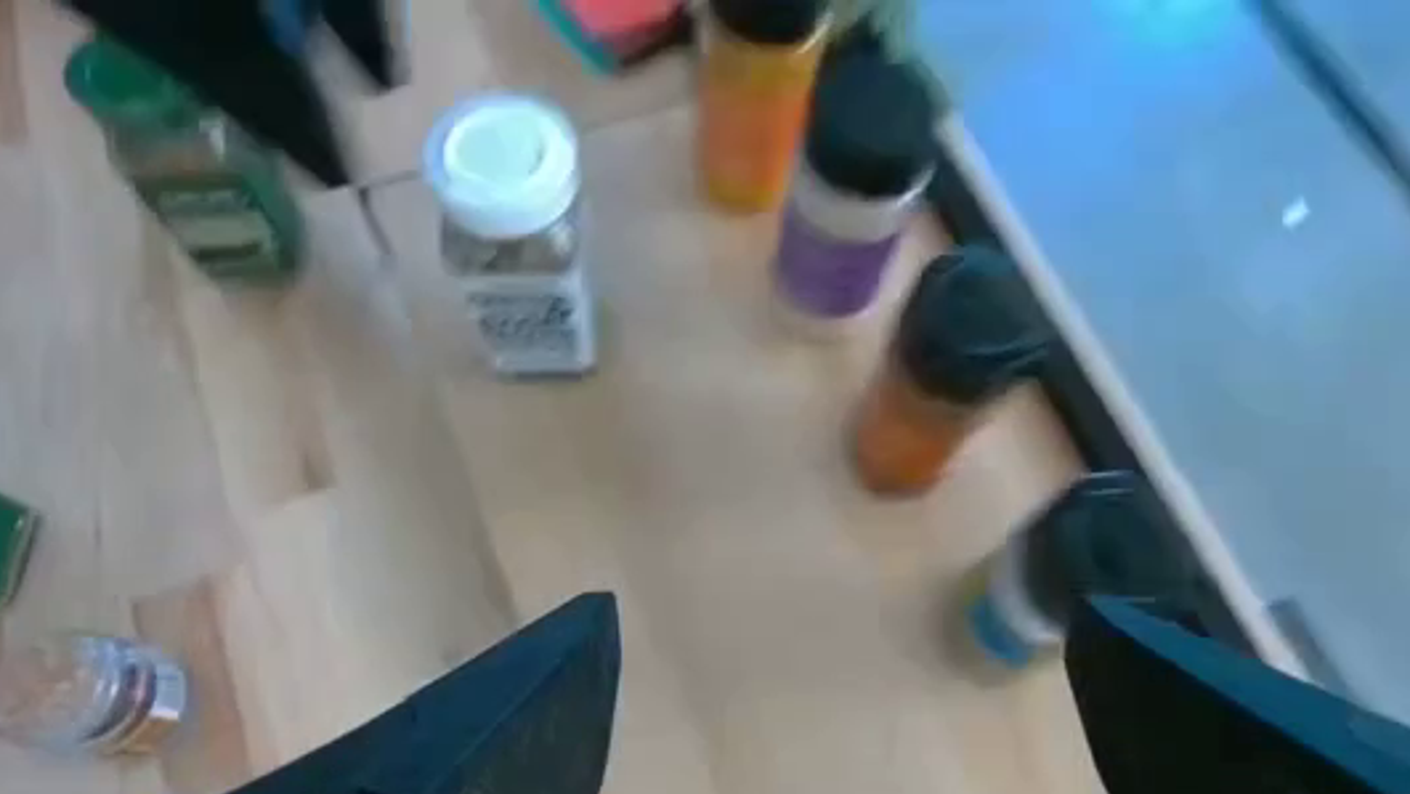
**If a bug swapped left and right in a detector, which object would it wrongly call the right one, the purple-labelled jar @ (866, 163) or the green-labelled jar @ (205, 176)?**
the green-labelled jar

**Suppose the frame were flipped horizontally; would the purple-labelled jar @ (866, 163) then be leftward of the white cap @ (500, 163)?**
yes

